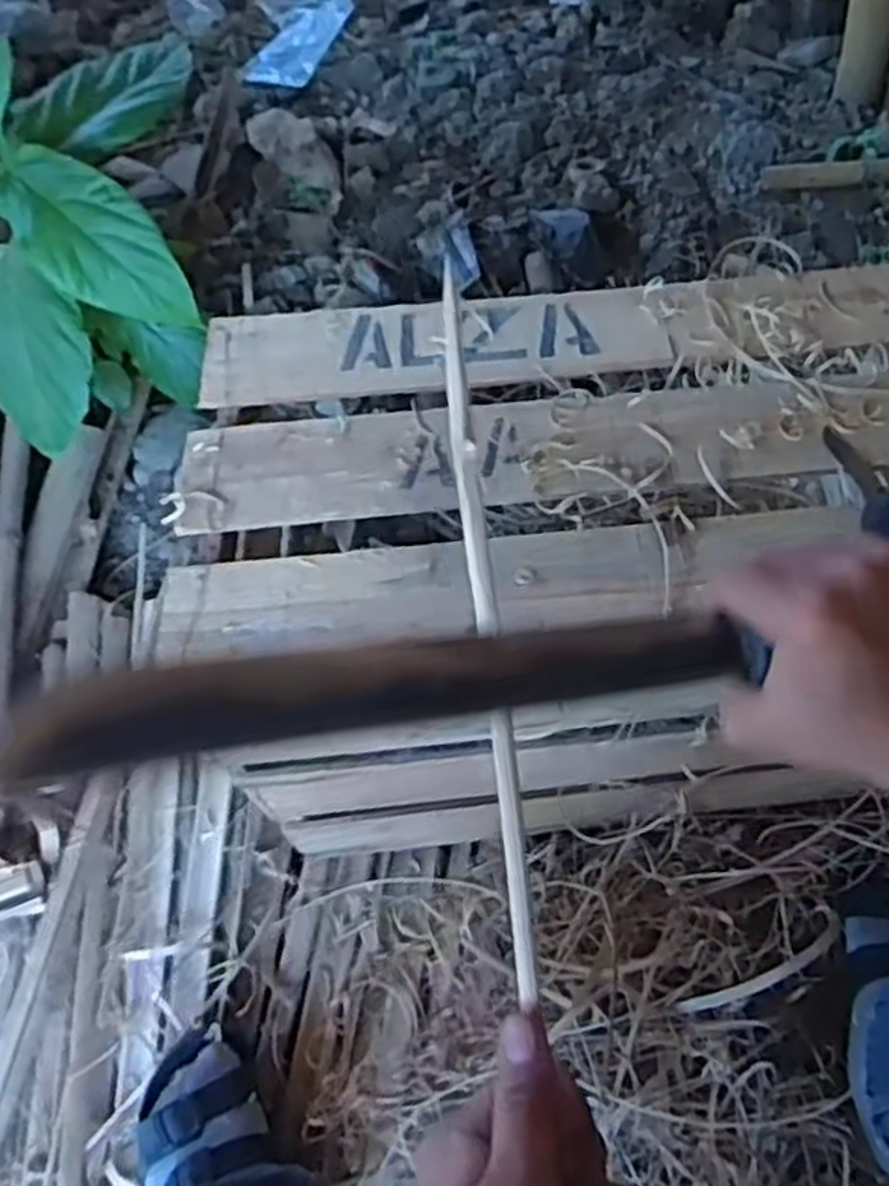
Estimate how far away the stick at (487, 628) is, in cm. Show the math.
Edge pixels: (444, 267), (530, 1007)
True span ≈ 28.4 cm
Span in the image = √((530 - 444)² + (1007 - 267)²) = 745 px
Focal length ≈ 920 px
Depth = focal length · true span / span in the image = 920 · 28.4 / 745 = 35.1 cm
